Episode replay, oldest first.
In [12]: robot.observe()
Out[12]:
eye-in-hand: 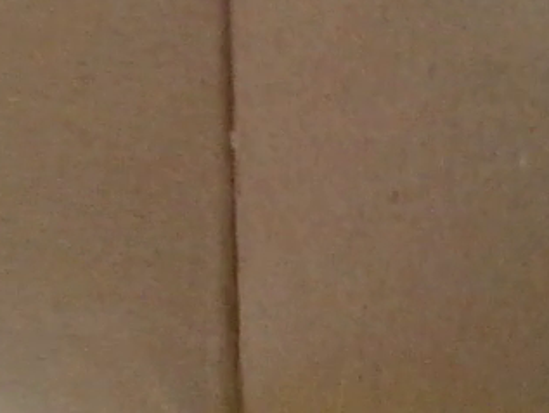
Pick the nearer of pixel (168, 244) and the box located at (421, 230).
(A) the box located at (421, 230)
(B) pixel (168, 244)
A
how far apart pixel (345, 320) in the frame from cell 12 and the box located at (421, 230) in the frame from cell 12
1.4 centimeters
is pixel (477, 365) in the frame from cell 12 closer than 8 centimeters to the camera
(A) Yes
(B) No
A
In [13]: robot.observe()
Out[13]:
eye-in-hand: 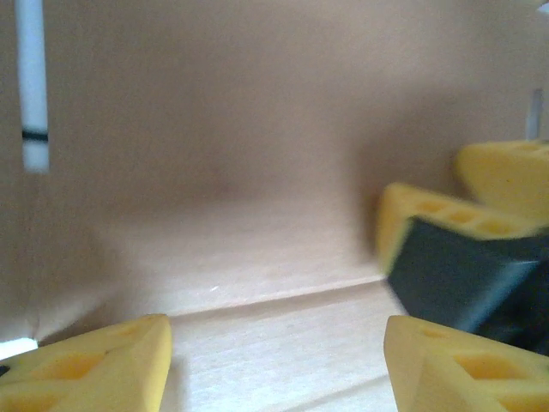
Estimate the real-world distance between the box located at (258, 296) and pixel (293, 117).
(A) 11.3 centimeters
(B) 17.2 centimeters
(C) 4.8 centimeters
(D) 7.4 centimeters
D
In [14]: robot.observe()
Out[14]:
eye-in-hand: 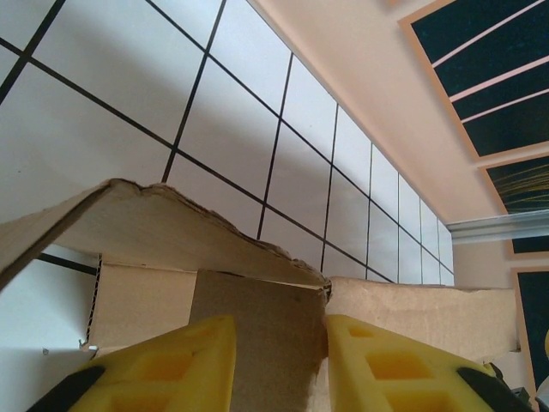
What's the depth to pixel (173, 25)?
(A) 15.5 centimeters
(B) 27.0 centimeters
B
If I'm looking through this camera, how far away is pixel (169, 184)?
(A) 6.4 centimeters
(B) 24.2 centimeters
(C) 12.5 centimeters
B
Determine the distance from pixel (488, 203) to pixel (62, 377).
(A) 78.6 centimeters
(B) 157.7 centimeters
A
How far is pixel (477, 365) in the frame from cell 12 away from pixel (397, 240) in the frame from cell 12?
1.4 centimeters
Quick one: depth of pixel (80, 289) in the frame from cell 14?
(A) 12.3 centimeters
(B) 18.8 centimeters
B
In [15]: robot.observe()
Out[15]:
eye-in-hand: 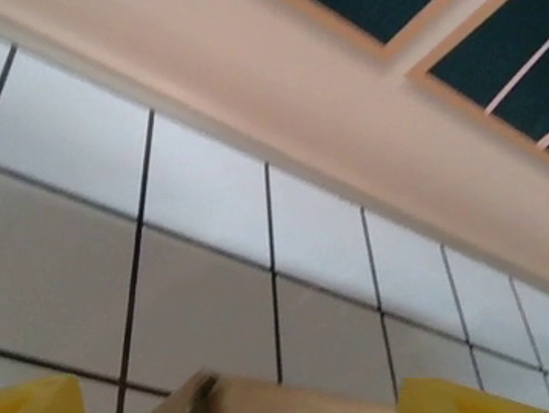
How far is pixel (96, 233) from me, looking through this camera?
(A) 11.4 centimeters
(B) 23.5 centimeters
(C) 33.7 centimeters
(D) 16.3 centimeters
C
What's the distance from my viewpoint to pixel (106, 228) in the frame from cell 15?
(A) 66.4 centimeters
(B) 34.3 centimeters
B
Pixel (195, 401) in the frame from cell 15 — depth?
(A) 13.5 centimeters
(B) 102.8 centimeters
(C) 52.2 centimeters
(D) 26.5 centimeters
A
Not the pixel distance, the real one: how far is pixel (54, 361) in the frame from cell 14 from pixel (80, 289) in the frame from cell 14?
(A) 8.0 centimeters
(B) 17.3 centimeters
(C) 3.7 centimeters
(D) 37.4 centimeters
C
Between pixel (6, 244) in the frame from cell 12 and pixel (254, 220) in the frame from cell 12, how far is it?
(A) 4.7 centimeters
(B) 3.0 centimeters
A
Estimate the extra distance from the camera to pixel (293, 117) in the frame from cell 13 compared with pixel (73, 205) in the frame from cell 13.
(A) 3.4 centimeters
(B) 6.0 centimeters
A
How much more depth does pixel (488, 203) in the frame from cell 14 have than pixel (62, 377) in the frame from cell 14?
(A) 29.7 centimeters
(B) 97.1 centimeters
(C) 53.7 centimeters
C
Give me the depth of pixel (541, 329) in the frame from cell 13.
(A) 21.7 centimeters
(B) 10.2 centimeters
B
